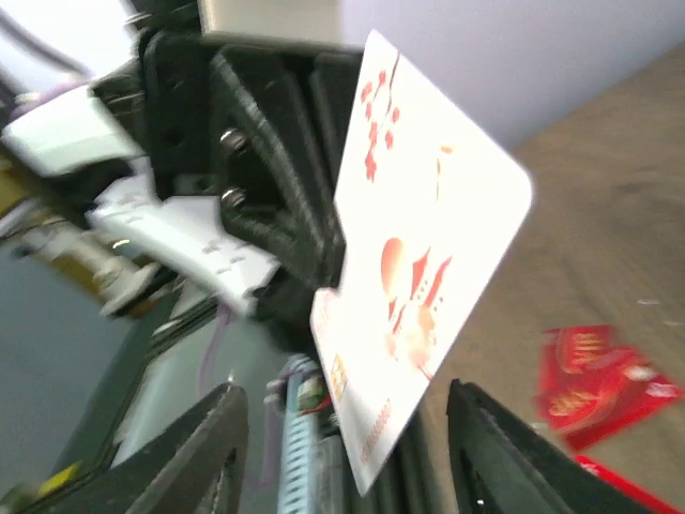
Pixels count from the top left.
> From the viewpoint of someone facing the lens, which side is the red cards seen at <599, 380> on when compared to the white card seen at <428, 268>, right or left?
left
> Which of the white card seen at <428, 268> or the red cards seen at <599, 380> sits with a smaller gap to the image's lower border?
the red cards
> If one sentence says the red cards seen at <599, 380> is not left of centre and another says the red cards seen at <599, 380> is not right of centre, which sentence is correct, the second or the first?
the first
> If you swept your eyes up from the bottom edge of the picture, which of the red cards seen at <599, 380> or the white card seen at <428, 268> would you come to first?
the red cards
